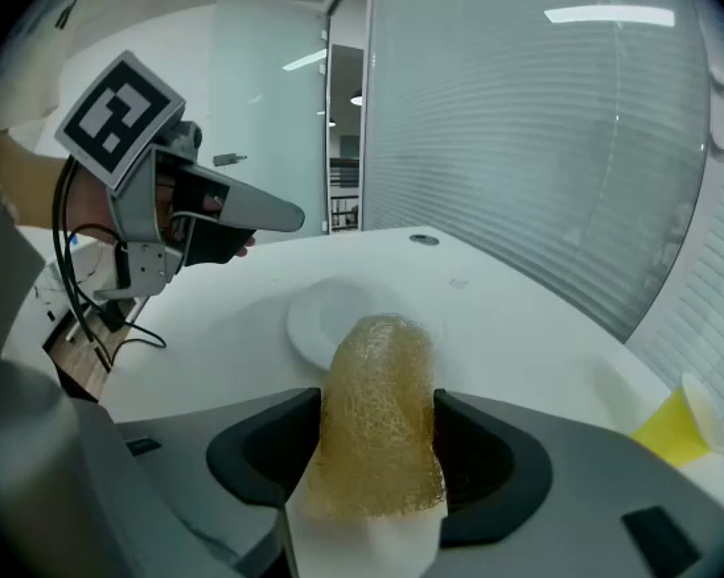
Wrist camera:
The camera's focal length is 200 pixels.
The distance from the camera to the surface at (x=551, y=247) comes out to 282 mm.
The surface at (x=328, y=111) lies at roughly 1369 mm from the camera.
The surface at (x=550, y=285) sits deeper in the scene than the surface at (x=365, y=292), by 49 mm.
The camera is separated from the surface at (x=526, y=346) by 165 mm.
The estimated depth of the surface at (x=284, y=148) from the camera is 1346 mm.
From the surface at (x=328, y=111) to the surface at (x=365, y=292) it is 1910 mm.
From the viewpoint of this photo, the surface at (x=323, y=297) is 236 mm away.
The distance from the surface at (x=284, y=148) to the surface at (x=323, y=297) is 1675 mm.
